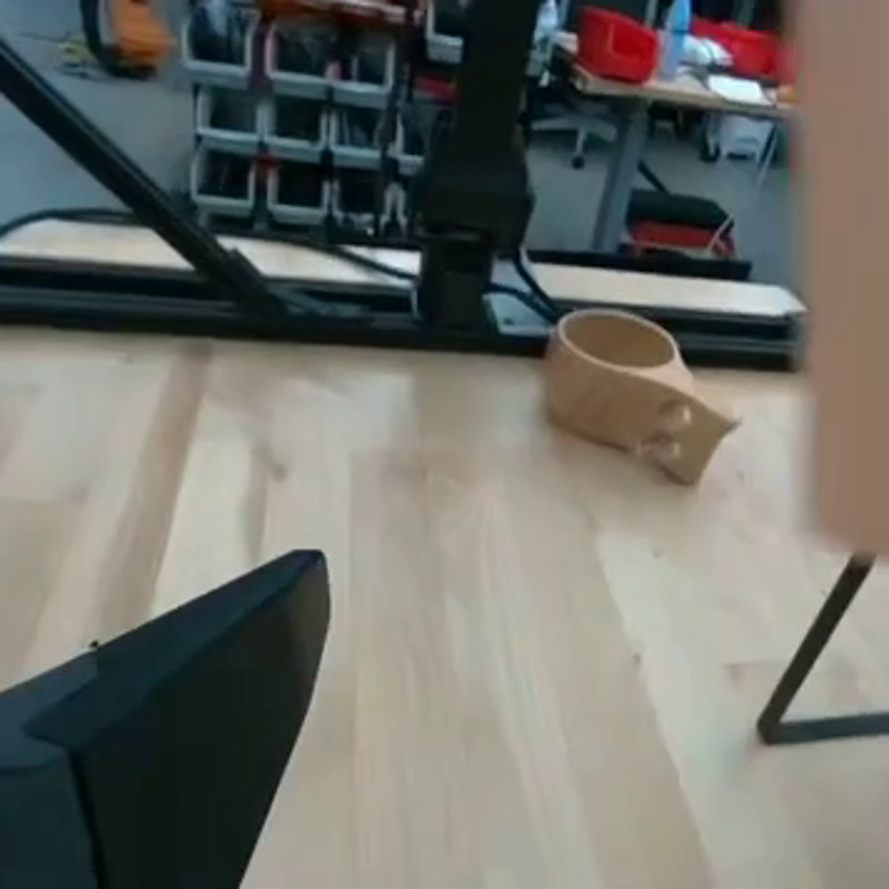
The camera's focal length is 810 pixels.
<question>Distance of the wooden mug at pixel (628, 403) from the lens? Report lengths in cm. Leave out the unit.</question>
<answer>53.4</answer>
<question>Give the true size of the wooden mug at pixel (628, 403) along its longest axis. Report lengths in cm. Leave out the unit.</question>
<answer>13.5</answer>
